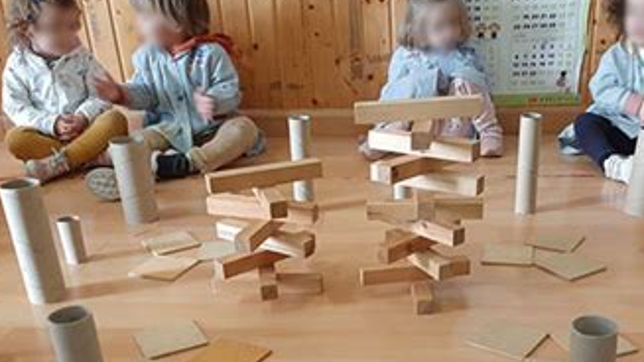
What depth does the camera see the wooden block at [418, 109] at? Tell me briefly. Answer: About 175 centimeters.
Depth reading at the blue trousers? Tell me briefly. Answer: 256 centimeters from the camera.
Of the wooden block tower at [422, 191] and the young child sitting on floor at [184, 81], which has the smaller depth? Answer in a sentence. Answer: The wooden block tower is closer to the camera.
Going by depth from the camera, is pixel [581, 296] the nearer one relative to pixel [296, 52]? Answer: Yes
